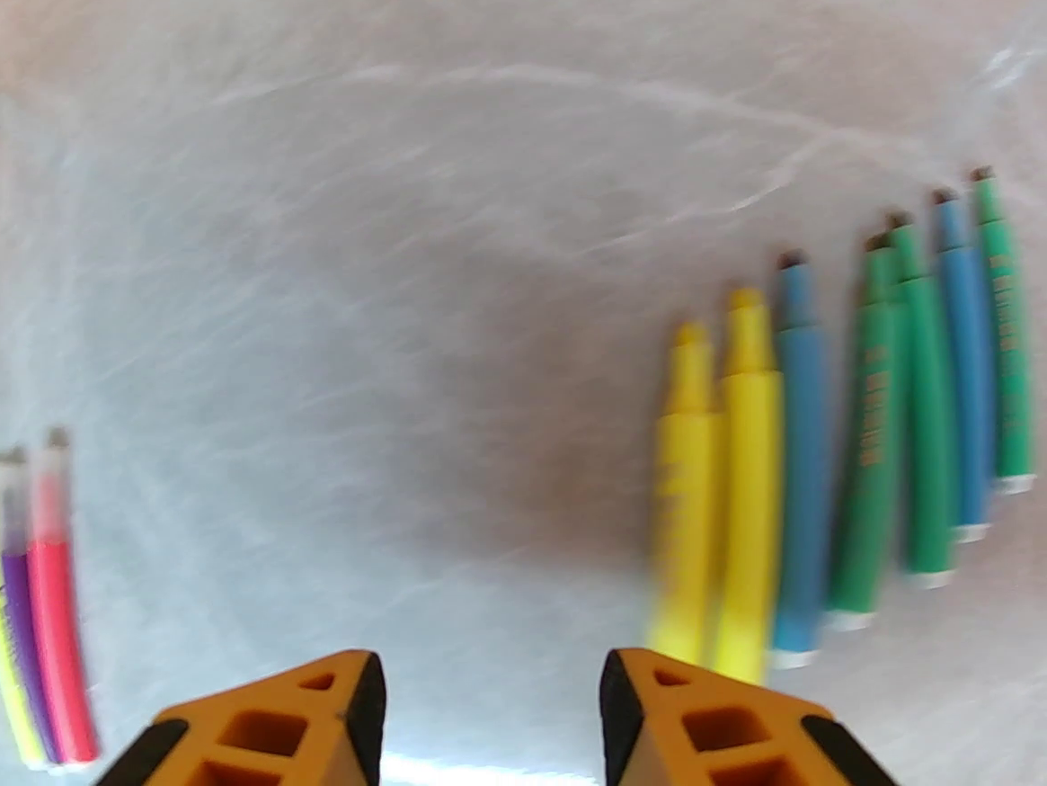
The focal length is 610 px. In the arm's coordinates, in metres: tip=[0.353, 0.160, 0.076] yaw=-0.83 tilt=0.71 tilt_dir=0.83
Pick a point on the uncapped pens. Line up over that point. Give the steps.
Uncapped pens: pixel (799, 458)
Where the gripper would land: (507, 595)
Offset right in the image ≈ 0.081 m
Offset up in the image ≈ 0.034 m
Image right, in the arm's axes = (cos(yaw), sin(yaw)) = (cos(-0.83), sin(-0.83)) = (0.675, -0.738)
Image up, in the arm's axes = (-sin(yaw), cos(yaw)) = (0.738, 0.675)
Move = offset right · image right + offset up · image up = 0.081 · (0.675, -0.738) + 0.034 · (0.738, 0.675) = (0.080, -0.037) m
Goal = tip + move = (0.353, 0.160) + (0.080, -0.037) = (0.433, 0.123) m
Length of the move = √(0.080² + (-0.037)²) = 0.088 m
Lined up to begin with (within 0.02 m)? 0.088 ≥ 0.02, so no
